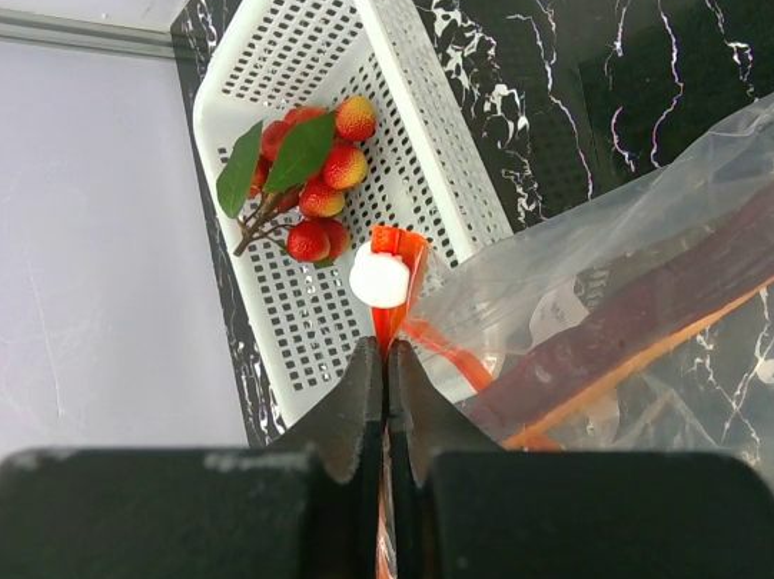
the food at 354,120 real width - 3 cm.
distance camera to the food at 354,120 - 47 cm.
